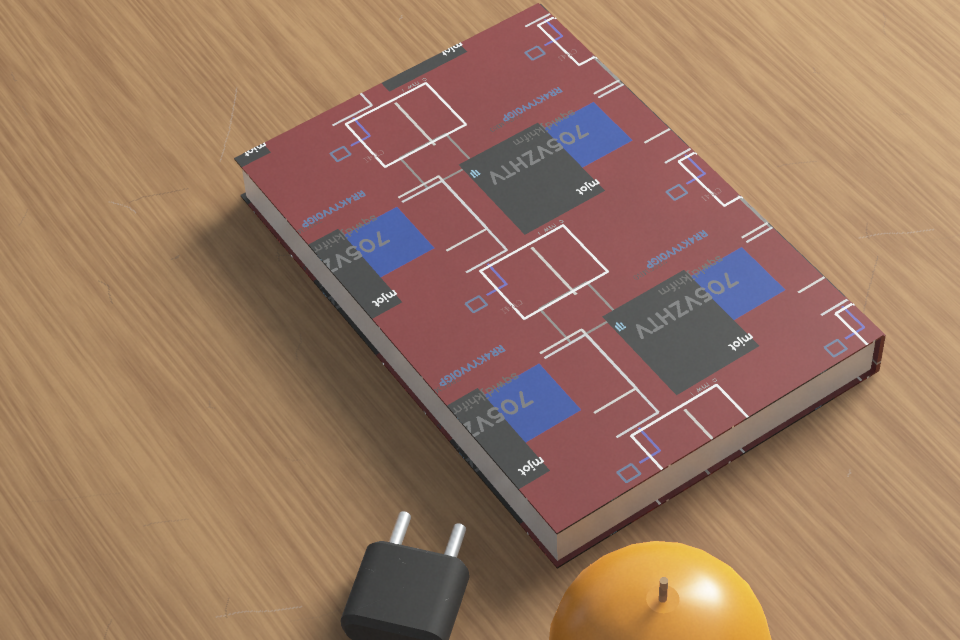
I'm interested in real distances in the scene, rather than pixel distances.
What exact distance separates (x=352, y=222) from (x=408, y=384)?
0.065 meters

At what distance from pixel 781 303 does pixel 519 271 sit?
0.302 feet

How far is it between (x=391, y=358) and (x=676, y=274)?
104 mm

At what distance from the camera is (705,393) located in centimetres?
76.7

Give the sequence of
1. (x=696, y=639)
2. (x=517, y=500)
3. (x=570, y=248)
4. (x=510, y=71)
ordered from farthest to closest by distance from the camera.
(x=510, y=71) → (x=570, y=248) → (x=517, y=500) → (x=696, y=639)

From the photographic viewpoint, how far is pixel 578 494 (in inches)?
29.27

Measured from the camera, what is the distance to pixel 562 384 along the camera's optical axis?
0.771m

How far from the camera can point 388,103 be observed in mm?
856

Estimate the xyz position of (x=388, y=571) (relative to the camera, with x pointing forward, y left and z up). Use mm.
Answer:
(734, 29, -81)

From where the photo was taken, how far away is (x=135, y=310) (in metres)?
0.825

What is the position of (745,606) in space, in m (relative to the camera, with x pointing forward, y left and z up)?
(0.678, -0.079, -0.085)

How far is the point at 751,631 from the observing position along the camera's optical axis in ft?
2.213

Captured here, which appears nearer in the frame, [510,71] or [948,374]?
[948,374]

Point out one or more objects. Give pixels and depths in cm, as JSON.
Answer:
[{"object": "plug", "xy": [406, 589], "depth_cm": 73.0}]

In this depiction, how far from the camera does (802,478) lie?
771mm

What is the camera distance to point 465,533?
76.1 centimetres

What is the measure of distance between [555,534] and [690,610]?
8.3 cm

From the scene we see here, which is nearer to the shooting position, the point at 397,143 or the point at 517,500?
the point at 517,500
